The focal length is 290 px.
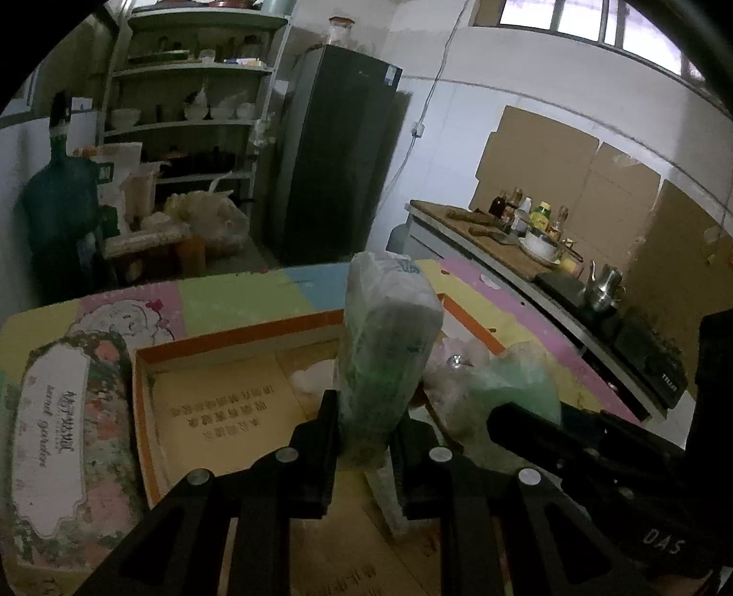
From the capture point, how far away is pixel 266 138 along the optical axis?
1.540 m

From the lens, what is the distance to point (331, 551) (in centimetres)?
11.2

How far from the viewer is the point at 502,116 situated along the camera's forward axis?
4.022 ft

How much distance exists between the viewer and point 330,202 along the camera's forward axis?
1.873 m

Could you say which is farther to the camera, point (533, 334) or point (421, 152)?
point (421, 152)

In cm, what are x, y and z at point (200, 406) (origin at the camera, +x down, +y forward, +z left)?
(7.0, 16.5, 11.2)

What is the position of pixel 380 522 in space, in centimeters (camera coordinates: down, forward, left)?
(12.9, 13.3, -0.8)

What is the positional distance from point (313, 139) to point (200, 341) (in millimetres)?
1675

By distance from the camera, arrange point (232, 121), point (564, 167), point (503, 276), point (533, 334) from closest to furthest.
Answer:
point (533, 334) < point (503, 276) < point (564, 167) < point (232, 121)

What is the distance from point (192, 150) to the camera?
1.452 m

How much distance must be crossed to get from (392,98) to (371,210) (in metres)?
0.868

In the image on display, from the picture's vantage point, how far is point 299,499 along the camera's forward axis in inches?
2.49

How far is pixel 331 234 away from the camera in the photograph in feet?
6.722

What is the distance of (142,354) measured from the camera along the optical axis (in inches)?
5.97

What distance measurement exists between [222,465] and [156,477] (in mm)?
44

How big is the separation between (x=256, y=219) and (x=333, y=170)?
2.102 ft

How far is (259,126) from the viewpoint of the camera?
4.678 ft

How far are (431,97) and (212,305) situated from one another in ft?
6.433

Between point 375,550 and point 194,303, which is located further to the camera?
point 194,303

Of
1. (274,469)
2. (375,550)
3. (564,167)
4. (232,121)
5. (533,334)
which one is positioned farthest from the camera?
(232,121)

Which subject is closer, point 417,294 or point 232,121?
point 417,294

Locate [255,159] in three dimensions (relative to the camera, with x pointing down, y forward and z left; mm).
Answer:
(-861, 1564, 673)

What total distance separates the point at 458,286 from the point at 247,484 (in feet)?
1.348
